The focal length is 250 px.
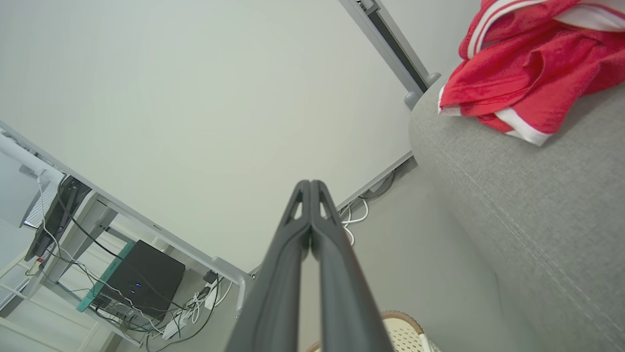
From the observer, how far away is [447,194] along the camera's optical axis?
327 millimetres

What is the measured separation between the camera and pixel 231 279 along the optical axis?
110.8 centimetres

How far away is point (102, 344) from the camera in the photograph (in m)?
2.151

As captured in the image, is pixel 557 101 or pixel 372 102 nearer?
pixel 557 101

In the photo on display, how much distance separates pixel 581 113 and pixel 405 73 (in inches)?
21.62

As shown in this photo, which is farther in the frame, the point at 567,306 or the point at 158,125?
the point at 158,125

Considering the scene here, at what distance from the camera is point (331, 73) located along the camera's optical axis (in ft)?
2.219

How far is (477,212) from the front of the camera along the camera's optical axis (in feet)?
0.831

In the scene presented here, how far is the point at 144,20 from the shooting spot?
59.6cm

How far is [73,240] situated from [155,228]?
55.2cm

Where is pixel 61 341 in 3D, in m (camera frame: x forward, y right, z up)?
(1.952, -2.173, -1.435)

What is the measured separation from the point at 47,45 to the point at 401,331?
1085 mm

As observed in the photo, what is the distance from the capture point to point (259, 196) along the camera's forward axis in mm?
877

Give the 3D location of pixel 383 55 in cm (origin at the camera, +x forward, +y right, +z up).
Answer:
(65.9, 19.1, 32.7)

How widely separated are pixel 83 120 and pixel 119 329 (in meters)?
1.757

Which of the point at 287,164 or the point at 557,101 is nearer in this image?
the point at 557,101

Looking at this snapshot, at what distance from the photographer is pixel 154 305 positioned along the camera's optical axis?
172.2 cm

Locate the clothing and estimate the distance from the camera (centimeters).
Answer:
[533,61], 19.9 centimeters
